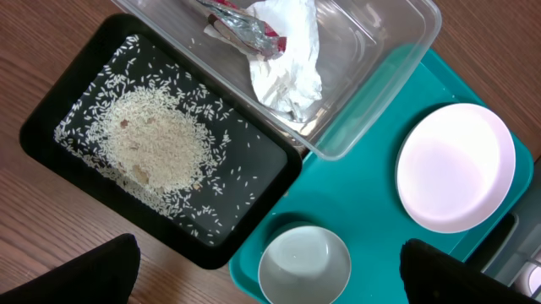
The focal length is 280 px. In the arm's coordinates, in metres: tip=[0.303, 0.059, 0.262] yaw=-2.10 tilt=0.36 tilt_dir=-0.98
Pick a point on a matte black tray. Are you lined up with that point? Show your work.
Matte black tray: pixel (254, 157)
Going straight down, the gripper lands at: (237, 152)
Gap right in the picture ≈ 0.023 m
Gap up in the picture ≈ -0.007 m
Picture right, in the arm's axes = (cos(yaw), sin(yaw)) = (cos(-2.10), sin(-2.10)) = (-0.505, -0.863)
Picture up, in the arm's axes = (-sin(yaw), cos(yaw)) = (0.863, -0.505)
Move = gap right × picture right + gap up × picture up = 0.023 × (-0.505, -0.863) + (-0.007) × (0.863, -0.505) = (-0.018, -0.016) m
Target = tip + move = (0.303, 0.059) + (-0.018, -0.016) = (0.285, 0.043) m
Length of the move = √((-0.018)² + (-0.016)²) = 0.024 m
Lined up (within 0.02 m)? 0.024 ≥ 0.02, so no
